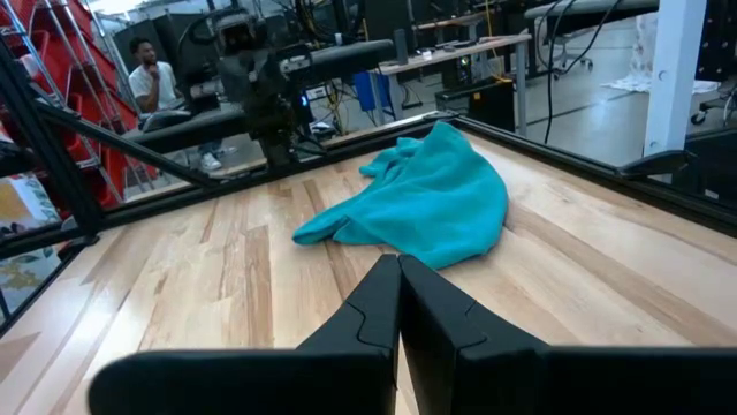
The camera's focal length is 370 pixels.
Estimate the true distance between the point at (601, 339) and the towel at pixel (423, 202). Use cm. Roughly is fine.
About 24 cm.
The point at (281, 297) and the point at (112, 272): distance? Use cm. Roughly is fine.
Estimated: 31 cm.
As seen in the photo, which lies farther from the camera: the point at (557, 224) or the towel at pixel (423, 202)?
I think the towel at pixel (423, 202).
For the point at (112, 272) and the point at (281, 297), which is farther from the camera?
It would be the point at (112, 272).
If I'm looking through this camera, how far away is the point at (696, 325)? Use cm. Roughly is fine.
It's 25 cm away.
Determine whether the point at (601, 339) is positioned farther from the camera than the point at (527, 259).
no
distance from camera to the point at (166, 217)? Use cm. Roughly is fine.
69 cm from the camera.
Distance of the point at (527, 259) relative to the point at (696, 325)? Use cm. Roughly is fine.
Close to 13 cm.
